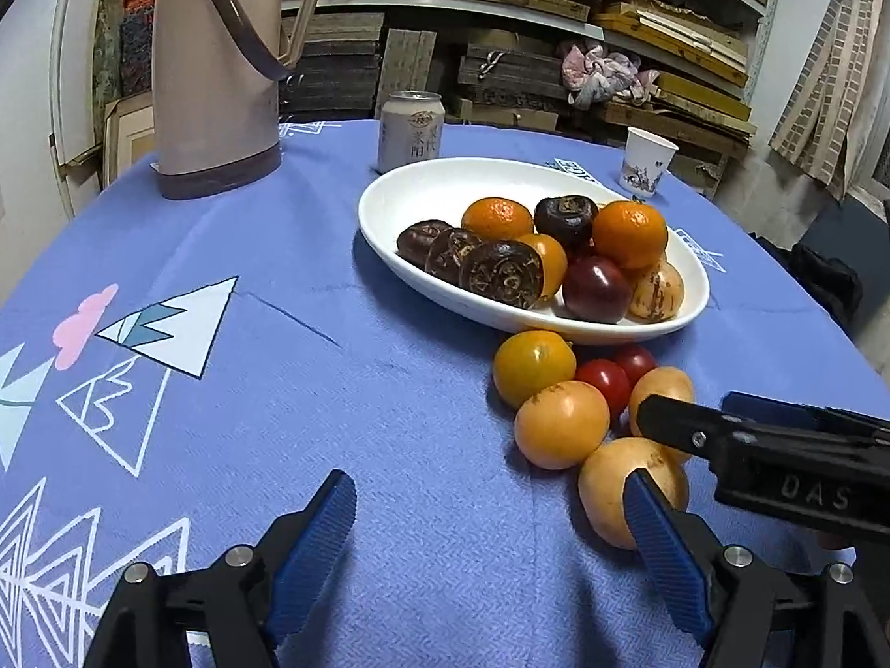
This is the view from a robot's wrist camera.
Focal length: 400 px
To approach the paper cup @ [650, 154] from the side away from the tall beige thermos jug @ [211, 130], do I come in from the right or left, in the camera view? Answer: right
Suppose a lens blur is added that grows stronger with distance from the camera. Which of the plain yellow fruit @ [562, 422] or the tall beige thermos jug @ [211, 130] would be less blurred? Answer: the plain yellow fruit
In the camera image, which one lacks the other on its right side: the plain yellow fruit @ [562, 422] or the tall beige thermos jug @ [211, 130]? Answer: the plain yellow fruit
When the paper cup @ [650, 154] is dragged toward the photo's centre, which side of it leads, right or left? Answer: left
Scanning the photo from top to bottom, which of the paper cup @ [650, 154] or the plain yellow fruit @ [562, 422] would you reach first? Answer: the paper cup
